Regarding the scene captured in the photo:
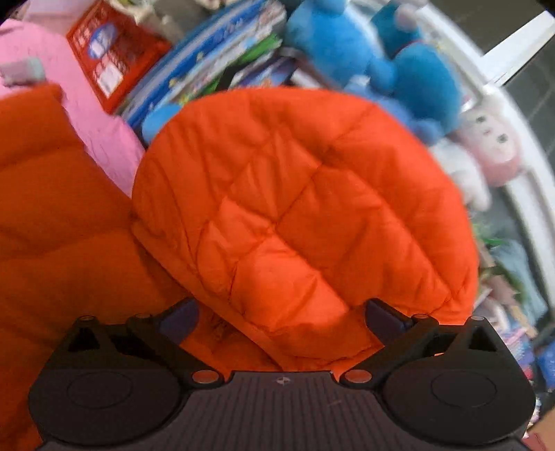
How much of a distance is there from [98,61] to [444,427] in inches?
21.13

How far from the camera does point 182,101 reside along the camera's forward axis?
30.4cm

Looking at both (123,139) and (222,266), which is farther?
(123,139)

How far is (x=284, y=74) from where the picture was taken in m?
0.302

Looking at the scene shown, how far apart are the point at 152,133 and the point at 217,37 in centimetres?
16.3

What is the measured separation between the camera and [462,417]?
35 mm

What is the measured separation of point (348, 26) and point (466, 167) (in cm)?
27.8

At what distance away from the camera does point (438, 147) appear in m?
0.340

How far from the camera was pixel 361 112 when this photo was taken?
113mm

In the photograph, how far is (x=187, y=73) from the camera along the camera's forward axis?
11.34 inches

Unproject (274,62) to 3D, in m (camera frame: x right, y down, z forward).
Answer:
(-0.011, -0.239, 0.295)

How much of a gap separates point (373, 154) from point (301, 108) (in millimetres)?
40

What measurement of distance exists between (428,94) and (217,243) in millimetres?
341

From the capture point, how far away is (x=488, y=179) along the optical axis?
0.348 meters

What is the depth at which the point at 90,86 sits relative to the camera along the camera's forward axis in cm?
28.1

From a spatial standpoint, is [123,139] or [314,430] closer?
[314,430]

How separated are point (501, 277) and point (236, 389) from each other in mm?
467

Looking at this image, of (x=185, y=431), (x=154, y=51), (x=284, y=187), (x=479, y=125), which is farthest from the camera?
(x=479, y=125)

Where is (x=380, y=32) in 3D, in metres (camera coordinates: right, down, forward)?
(0.151, -0.320, 0.285)

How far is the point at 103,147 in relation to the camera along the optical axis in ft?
0.791

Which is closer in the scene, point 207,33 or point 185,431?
point 185,431

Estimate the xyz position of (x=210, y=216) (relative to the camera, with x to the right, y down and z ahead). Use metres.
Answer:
(-0.038, -0.012, 0.133)

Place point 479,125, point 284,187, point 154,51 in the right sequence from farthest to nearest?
point 479,125, point 154,51, point 284,187
